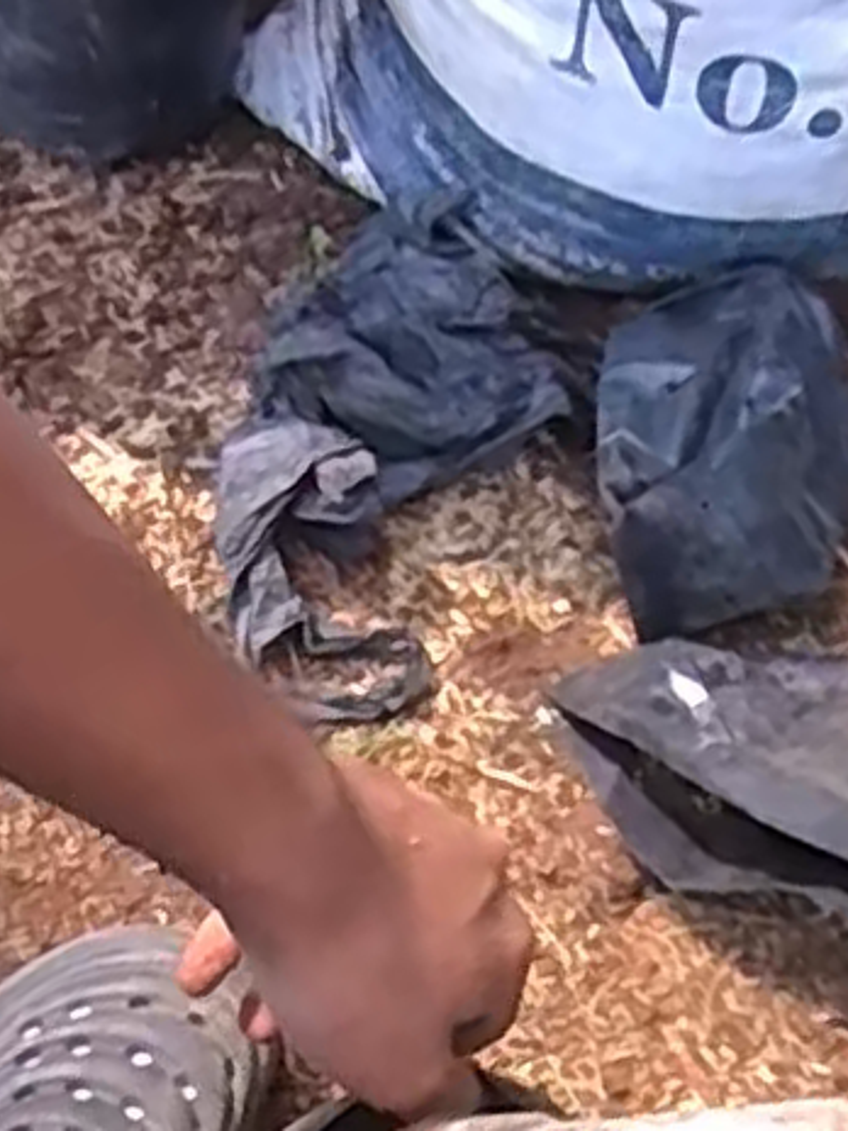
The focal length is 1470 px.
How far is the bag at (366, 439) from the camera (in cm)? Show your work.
Edges: (478, 247), (265, 672)
True size ~ 22.1 cm
Apparent size = sqrt((478 - 265)**2 + (672 - 247)**2) = 475 px
Distance = focal length * true size / apparent size = 1470 * 22.1 / 475 = 68.4 cm
